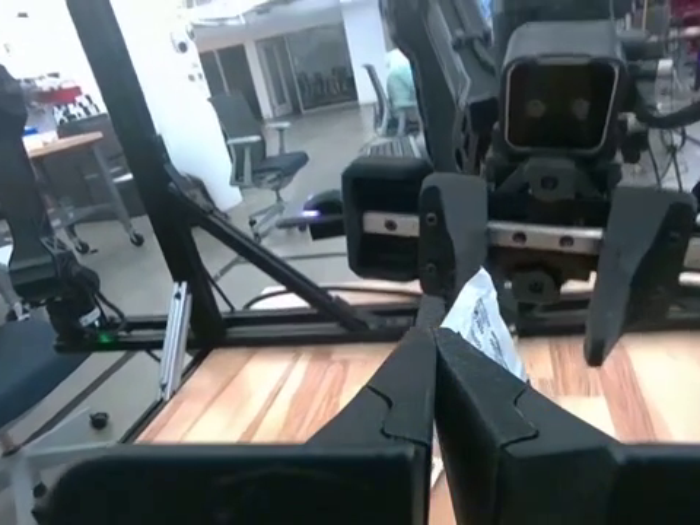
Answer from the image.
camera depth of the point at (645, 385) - 44.0 centimeters
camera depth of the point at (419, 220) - 21.1 centimeters
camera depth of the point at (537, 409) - 6.5 centimeters
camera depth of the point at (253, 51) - 437.3 centimeters
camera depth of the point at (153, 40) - 347.9 centimeters
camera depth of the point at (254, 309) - 72.4 centimeters
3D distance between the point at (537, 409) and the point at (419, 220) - 15.2 centimeters
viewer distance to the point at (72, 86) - 386.7 centimeters
